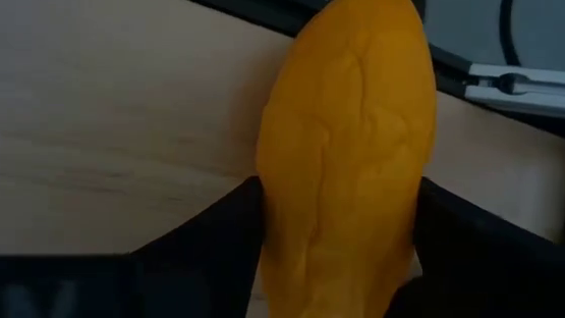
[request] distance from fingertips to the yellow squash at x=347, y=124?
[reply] 3.4 cm.
